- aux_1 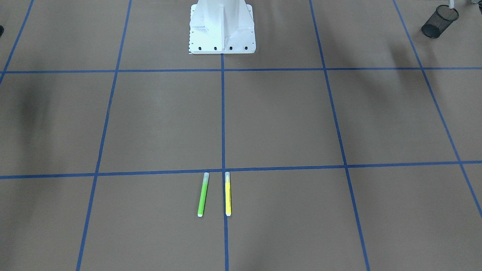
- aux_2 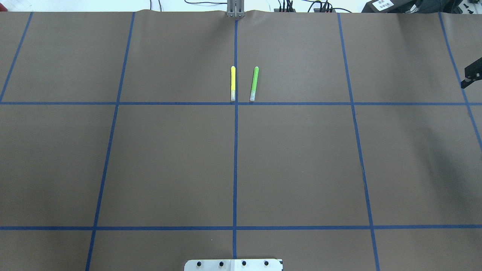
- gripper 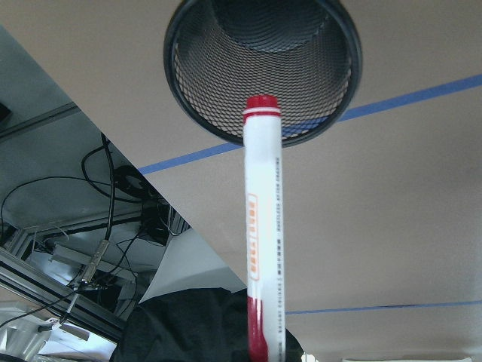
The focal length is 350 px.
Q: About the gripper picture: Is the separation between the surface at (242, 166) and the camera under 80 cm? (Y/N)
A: Y
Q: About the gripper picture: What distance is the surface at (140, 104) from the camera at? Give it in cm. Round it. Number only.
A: 33
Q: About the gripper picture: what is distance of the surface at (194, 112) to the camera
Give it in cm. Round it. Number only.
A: 19
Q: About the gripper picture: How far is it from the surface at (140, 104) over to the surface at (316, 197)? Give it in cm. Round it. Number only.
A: 21
